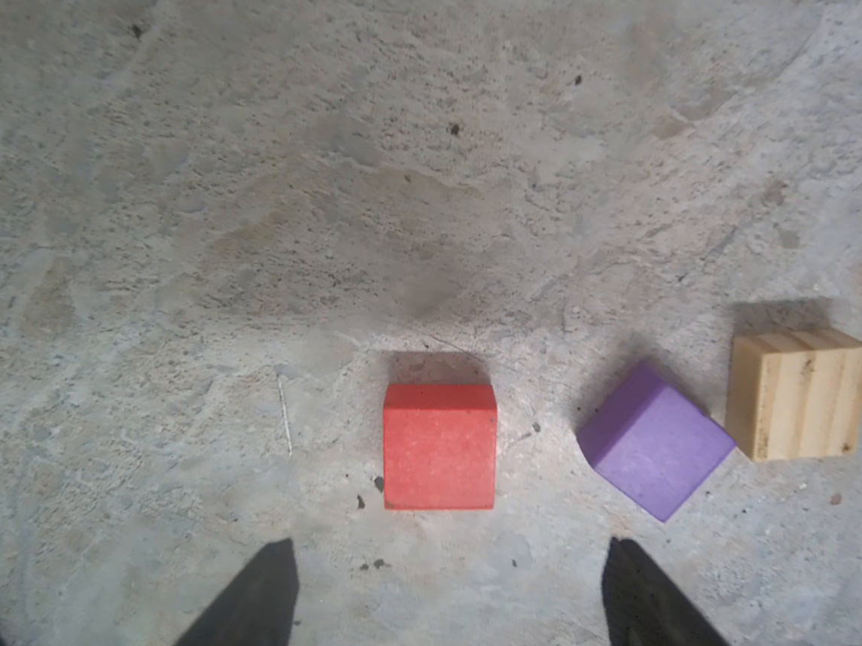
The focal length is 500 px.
If I drag the purple cube at (x=657, y=452) straight away from the raw striped-grain cube at (x=798, y=395), which way does it move in the image, left or right?

left

If the wrist camera rolled 180 degrees about its lens axis, on which side of the raw striped-grain cube at (x=798, y=395) would the matte red cube at (x=439, y=457) appear, right or left?

right

If a cursor moved straight across the picture from right to left, would it pass the matte red cube at (x=439, y=457) before the purple cube at (x=657, y=452)?

no

